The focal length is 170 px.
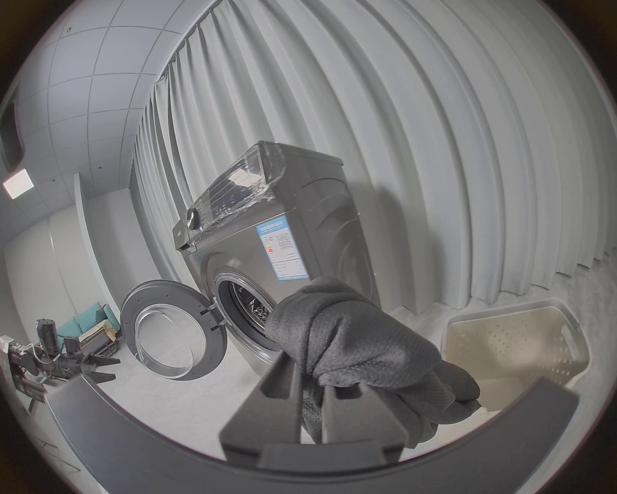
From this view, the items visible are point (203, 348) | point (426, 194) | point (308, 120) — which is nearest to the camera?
point (203, 348)

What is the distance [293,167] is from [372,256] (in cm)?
64.0

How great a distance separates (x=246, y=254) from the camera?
1.127ft

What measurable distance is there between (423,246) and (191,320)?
1.044 metres

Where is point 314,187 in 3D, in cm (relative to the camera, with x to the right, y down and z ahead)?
(1.3, -12.5, 34.1)

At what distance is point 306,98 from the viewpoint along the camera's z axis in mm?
626

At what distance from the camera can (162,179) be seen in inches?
52.23

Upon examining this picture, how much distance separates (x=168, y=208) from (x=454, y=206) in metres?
2.235

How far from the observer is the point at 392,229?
0.745m

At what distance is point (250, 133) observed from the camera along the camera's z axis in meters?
0.832

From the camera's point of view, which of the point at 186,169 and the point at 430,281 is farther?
the point at 186,169

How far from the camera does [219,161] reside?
3.404 ft

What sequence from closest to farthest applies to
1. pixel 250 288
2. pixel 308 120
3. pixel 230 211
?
1. pixel 230 211
2. pixel 250 288
3. pixel 308 120

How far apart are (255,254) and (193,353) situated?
1.820 ft

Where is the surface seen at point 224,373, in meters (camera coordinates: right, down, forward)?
(-0.521, 0.786, 0.808)

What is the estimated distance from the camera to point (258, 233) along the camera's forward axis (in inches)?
11.78

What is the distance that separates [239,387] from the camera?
695 mm

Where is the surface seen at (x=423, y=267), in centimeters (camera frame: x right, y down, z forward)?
(55.5, 10.2, 71.3)

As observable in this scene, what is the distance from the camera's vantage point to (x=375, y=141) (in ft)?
1.999

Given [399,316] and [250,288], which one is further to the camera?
[399,316]

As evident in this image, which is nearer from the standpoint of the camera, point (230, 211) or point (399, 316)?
point (230, 211)

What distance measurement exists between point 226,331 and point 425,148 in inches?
45.74

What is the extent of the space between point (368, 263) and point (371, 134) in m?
0.541
